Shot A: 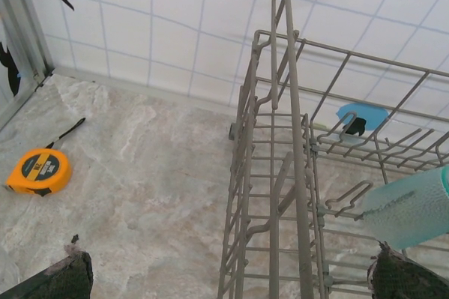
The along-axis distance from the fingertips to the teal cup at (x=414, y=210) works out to 18 centimetres.
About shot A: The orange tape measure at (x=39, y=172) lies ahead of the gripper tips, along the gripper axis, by 24 centimetres.
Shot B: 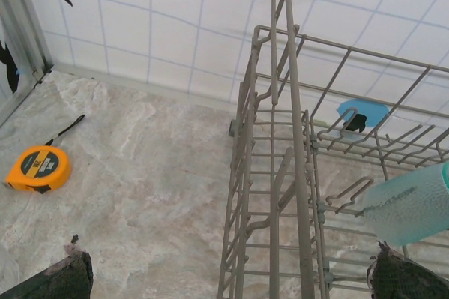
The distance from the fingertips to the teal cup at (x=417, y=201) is 28 centimetres.
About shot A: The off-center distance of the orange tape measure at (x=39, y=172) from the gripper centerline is 23 centimetres to the left.
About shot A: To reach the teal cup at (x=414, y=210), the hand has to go right.
